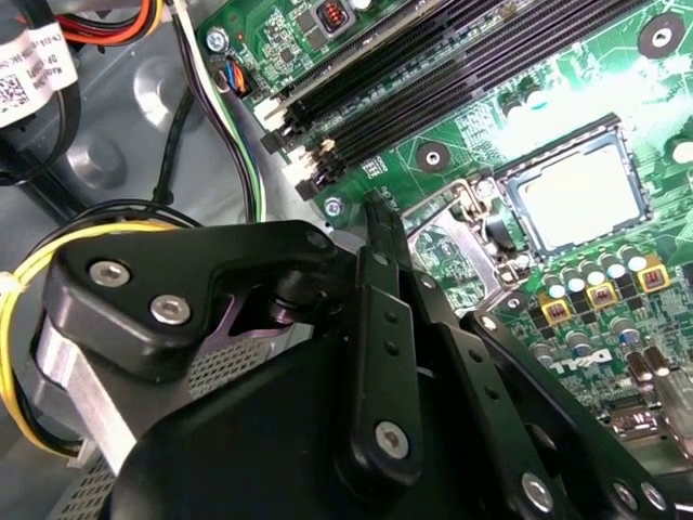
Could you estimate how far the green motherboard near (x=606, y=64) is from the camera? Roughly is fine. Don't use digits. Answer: thirteen centimetres
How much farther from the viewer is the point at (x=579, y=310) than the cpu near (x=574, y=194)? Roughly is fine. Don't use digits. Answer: three centimetres
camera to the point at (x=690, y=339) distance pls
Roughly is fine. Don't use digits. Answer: eighteen centimetres
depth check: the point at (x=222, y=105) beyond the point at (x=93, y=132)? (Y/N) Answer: N
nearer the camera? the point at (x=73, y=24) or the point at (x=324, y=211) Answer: the point at (x=73, y=24)
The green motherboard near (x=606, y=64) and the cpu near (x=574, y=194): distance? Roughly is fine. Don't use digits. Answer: four centimetres
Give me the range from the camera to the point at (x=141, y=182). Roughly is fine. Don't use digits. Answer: nineteen centimetres
